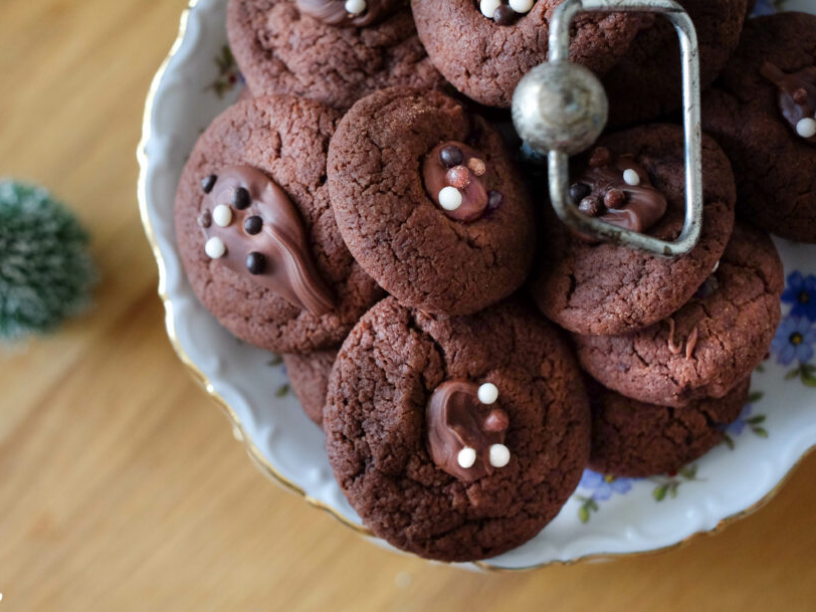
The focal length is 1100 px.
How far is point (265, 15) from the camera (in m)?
0.27
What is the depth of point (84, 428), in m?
0.32
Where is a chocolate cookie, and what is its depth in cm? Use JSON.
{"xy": [457, 427], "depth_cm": 24.5}
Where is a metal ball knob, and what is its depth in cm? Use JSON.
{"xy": [560, 108], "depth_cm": 18.6}
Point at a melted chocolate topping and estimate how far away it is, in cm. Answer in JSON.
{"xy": [262, 236], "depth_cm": 25.1}
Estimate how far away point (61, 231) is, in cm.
30.6
